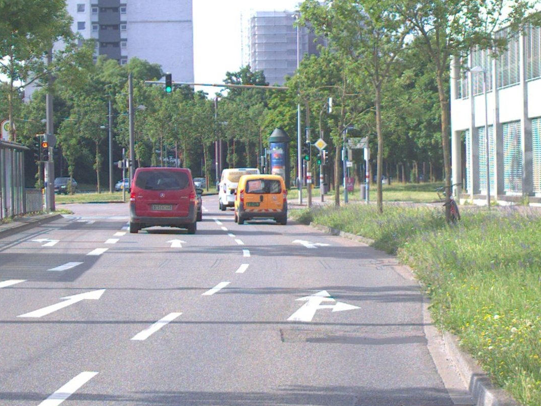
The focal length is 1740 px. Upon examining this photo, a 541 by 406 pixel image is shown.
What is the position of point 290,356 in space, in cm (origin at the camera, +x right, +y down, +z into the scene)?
(18, 135, 1532)

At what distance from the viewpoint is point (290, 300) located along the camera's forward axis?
837 inches

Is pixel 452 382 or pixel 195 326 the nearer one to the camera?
pixel 452 382

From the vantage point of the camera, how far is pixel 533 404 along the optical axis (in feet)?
36.9

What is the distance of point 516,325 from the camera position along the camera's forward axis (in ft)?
47.3

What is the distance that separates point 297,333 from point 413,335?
3.80 feet

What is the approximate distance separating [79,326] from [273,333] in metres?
2.09

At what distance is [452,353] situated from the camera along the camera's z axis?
51.1 feet

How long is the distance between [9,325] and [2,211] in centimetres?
3057

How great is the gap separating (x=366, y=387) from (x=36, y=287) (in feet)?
37.5

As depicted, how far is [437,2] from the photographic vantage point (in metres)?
36.9

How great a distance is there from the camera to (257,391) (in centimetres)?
1267

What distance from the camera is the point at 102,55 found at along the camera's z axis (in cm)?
6221

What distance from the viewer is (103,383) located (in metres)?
13.1

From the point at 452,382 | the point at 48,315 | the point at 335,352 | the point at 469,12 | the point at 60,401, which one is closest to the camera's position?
the point at 60,401

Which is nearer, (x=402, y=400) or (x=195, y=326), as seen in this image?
(x=402, y=400)

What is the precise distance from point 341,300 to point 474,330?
5.63 meters

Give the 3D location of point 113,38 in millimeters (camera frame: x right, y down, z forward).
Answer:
(-5687, -5919, 62923)

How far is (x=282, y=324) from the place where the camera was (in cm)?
1823

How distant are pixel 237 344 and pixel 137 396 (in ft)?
12.8

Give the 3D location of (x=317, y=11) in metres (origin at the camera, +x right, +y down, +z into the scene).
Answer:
(1.36, -5.48, 50.00)

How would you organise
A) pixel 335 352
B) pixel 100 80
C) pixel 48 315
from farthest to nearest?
1. pixel 100 80
2. pixel 48 315
3. pixel 335 352

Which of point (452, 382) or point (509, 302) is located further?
point (509, 302)
